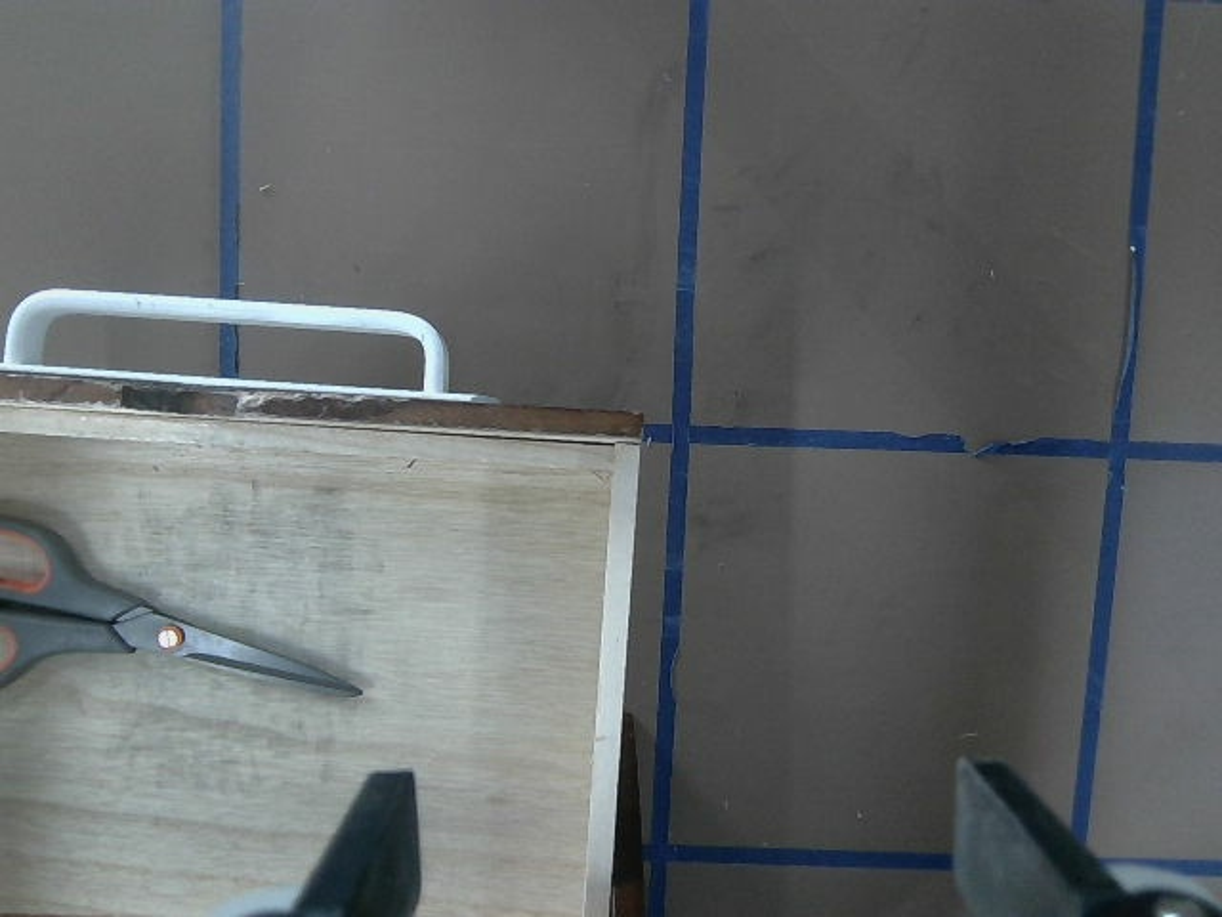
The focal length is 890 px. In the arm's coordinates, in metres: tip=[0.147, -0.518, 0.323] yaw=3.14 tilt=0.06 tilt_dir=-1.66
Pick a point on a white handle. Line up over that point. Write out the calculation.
White handle: at (31, 319)
Going straight down, the gripper lands at: (639, 543)
Offset right in the picture ≈ -0.230 m
Offset up in the picture ≈ 0.109 m
Picture right, in the arm's axes = (cos(yaw), sin(yaw)) = (cos(3.14), sin(3.14)) = (-1.000, 0.002)
Picture up, in the arm's axes = (-sin(yaw), cos(yaw)) = (-0.002, -1.000)
Move = offset right × picture right + offset up × picture up = -0.230 × (-1.000, 0.002) + 0.109 × (-0.002, -1.000) = (0.230, -0.109) m
Goal = tip + move = (0.147, -0.518) + (0.230, -0.109) = (0.377, -0.627) m
Length of the move = √(0.230² + (-0.109)²) = 0.255 m
Lined up already (within 0.02 m)? 0.255 ≥ 0.02, so no
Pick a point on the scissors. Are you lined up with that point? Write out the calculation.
Scissors: at (58, 610)
Going straight down, the gripper lands at: (639, 543)
Offset right in the picture ≈ -0.239 m
Offset up in the picture ≈ -0.005 m
Picture right, in the arm's axes = (cos(yaw), sin(yaw)) = (cos(3.14), sin(3.14)) = (-1.000, 0.002)
Picture up, in the arm's axes = (-sin(yaw), cos(yaw)) = (-0.002, -1.000)
Move = offset right × picture right + offset up × picture up = -0.239 × (-1.000, 0.002) + (-0.005) × (-0.002, -1.000) = (0.239, 0.005) m
Goal = tip + move = (0.147, -0.518) + (0.239, 0.005) = (0.386, -0.513) m
Length of the move = √(0.239² + 0.005²) = 0.239 m
Lined up (within 0.02 m)? 0.239 ≥ 0.02, so no
